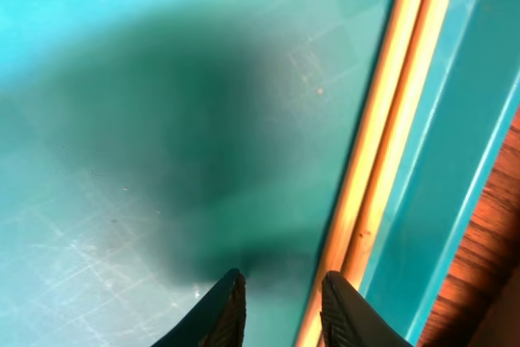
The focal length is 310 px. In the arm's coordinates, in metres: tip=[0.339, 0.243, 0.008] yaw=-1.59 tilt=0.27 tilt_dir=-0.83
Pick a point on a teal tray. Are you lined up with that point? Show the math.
Teal tray: pixel (168, 107)
Where the gripper would land: (274, 264)
Error right in the picture ~ -0.030 m
Error up in the picture ~ 0.053 m
Picture right, in the arm's axes = (cos(yaw), sin(yaw)) = (cos(-1.59), sin(-1.59)) = (-0.019, -1.000)
Picture up, in the arm's axes = (-sin(yaw), cos(yaw)) = (1.000, -0.019)
Move = error right * picture right + error up * picture up = -0.030 * (-0.019, -1.000) + 0.053 * (1.000, -0.019) = (0.054, 0.029) m
New position = tip + move = (0.339, 0.243) + (0.054, 0.029) = (0.393, 0.272) m
Length of the move = sqrt(0.054**2 + 0.029**2) = 0.061 m
Lined up (within 0.02 m)? 0.061 >= 0.02, so no
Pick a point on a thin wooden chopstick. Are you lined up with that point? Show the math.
Thin wooden chopstick: pixel (397, 38)
Where the gripper would land: (274, 264)
Error right in the picture ~ 0.038 m
Error up in the picture ~ 0.074 m
Picture right, in the arm's axes = (cos(yaw), sin(yaw)) = (cos(-1.59), sin(-1.59)) = (-0.019, -1.000)
Picture up, in the arm's axes = (-sin(yaw), cos(yaw)) = (1.000, -0.019)
Move = error right * picture right + error up * picture up = 0.038 * (-0.019, -1.000) + 0.074 * (1.000, -0.019) = (0.073, -0.039) m
New position = tip + move = (0.339, 0.243) + (0.073, -0.039) = (0.412, 0.204) m
Length of the move = sqrt(0.073**2 + (-0.039)**2) = 0.083 m
Lined up (within 0.02 m)? 0.083 >= 0.02, so no
